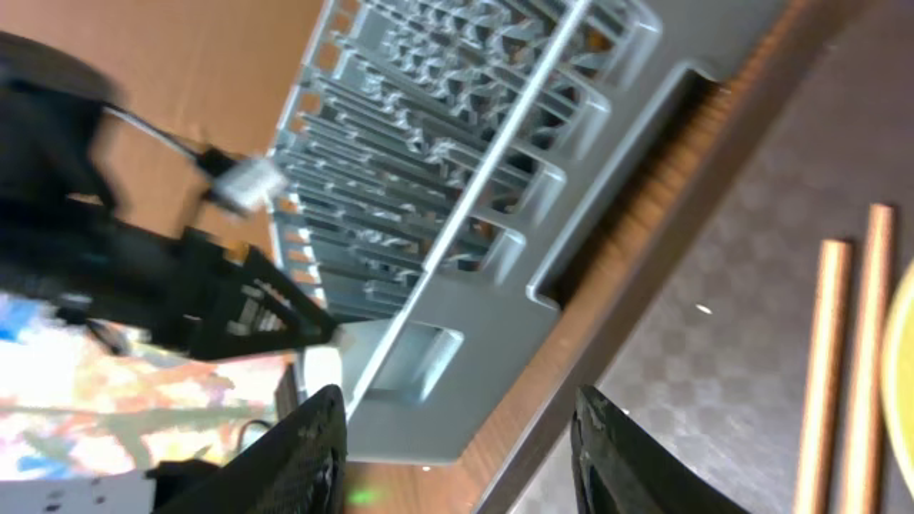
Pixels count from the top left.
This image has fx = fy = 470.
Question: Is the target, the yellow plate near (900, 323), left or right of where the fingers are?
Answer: right

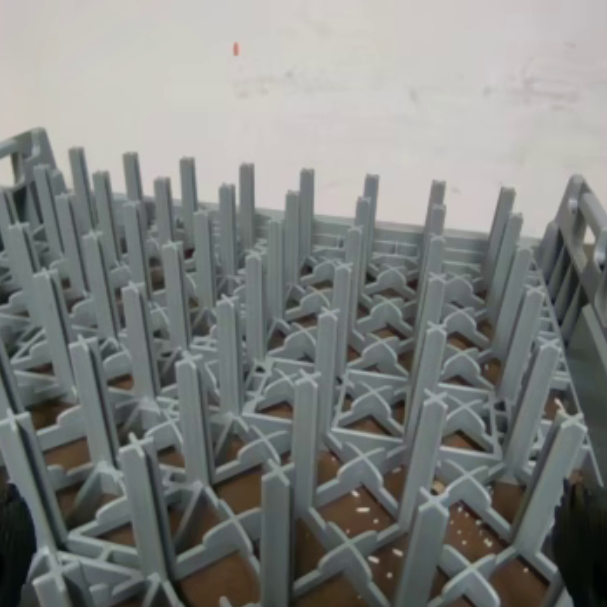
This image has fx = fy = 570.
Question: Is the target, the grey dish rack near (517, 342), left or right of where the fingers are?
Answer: right

